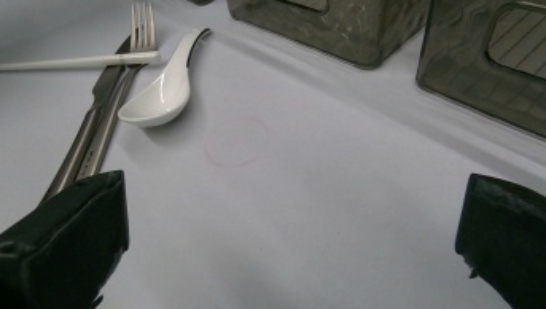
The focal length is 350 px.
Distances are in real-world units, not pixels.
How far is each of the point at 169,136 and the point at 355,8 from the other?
0.450ft

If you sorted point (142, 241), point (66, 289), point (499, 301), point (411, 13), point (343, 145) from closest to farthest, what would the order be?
point (66, 289) → point (499, 301) → point (142, 241) → point (343, 145) → point (411, 13)

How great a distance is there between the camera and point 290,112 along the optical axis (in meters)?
0.215

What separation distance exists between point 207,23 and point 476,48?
216 mm

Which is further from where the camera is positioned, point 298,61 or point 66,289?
point 298,61

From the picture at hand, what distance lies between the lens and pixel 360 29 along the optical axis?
214 millimetres

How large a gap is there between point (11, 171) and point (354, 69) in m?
0.237

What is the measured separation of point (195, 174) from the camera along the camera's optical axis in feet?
0.635

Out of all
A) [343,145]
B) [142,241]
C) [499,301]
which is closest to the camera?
[499,301]

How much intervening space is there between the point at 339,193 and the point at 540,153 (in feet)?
0.316

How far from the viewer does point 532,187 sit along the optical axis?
15.9 centimetres

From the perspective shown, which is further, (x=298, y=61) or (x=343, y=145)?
(x=298, y=61)

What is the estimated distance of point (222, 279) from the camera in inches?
5.97

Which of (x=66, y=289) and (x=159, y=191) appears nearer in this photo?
(x=66, y=289)

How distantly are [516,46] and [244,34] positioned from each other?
188 millimetres

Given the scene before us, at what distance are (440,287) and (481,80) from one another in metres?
0.109

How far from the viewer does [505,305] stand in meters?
0.130

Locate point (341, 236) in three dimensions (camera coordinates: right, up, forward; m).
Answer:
(0.031, -0.037, 0.157)

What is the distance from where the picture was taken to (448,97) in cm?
20.2

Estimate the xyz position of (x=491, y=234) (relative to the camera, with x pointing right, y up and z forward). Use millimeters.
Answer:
(47, -17, 76)

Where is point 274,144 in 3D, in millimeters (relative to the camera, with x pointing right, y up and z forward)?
(1, 6, 199)

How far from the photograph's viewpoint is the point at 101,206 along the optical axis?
0.232 feet

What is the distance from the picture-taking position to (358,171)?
0.178 meters
